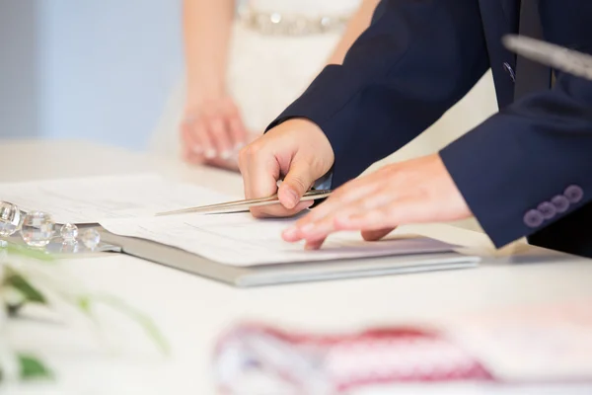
For this image, determine the depth of the document page at 258,239. Tell me briefly.
Answer: Around 1.36 meters.
Find the depth of the surface at 362,54. Tell me briefly.
Answer: Looks like 1.63 meters.
In terms of depth, which comes first from the camera: the surface at 316,311 or the surface at 537,6? Answer in a sentence.
Answer: That's the surface at 316,311.
Does the surface at 333,158 lie beyond 0.69 meters of the camera? Write 1 for yes and 0 for no.
Answer: 1
Between the surface at 316,311 and the document page at 258,239, what's the distance? Tell me briefly.
Answer: ~0.23 meters
Quick check: how far is the surface at 333,158 from the surface at 537,6? Answer in a sentence.
Answer: They're about 0.28 meters apart.
